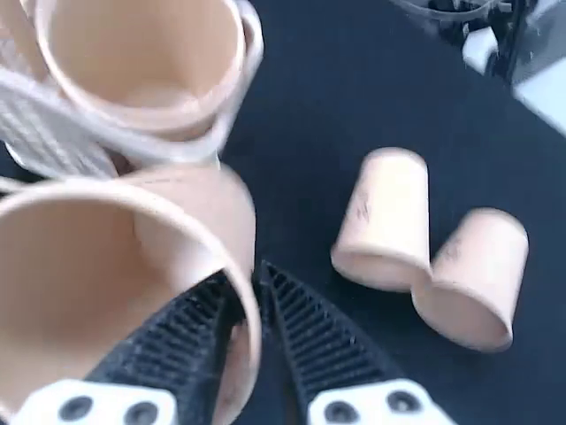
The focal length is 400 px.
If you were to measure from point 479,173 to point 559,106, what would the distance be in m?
0.742

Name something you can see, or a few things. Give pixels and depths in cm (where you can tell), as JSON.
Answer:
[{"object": "basket", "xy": [54, 138]}, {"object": "black table", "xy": [355, 89], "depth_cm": 36.8}, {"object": "cup", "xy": [105, 291]}]

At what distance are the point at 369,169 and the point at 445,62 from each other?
17.4cm

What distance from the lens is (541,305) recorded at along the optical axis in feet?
1.210

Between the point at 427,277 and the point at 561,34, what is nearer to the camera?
the point at 427,277

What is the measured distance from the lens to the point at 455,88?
39.6cm

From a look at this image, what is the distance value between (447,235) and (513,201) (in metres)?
0.083

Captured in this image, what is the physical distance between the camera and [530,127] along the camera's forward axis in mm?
408

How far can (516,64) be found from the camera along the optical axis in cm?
125.5

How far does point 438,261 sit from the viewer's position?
1.017 feet

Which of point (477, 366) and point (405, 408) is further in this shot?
point (477, 366)

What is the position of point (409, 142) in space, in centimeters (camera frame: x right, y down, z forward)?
(12.1, -6.0, 37.1)

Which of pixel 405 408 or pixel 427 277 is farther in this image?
pixel 427 277

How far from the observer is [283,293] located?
11.4 centimetres

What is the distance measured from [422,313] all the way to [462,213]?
101 millimetres

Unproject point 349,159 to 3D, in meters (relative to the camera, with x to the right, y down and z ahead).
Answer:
(0.063, -0.042, 0.352)

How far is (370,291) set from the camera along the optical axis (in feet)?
1.089

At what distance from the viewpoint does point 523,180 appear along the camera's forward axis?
0.393 metres
